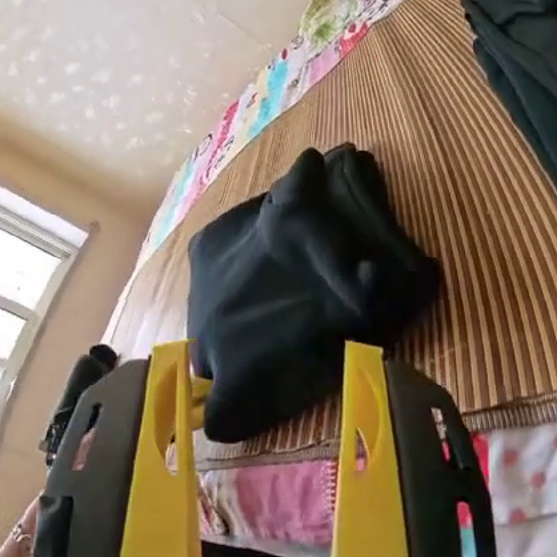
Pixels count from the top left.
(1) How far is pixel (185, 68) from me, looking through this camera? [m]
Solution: It's 1.776 m away.
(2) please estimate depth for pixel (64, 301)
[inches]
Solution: Its depth is about 79.8 in.
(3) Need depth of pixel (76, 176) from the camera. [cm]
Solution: 234.0 cm, roughly.
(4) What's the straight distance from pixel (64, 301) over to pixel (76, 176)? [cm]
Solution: About 90.5 cm.
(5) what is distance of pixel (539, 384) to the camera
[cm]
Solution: Roughly 19.7 cm from the viewpoint.
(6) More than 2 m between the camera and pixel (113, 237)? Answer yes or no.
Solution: Yes
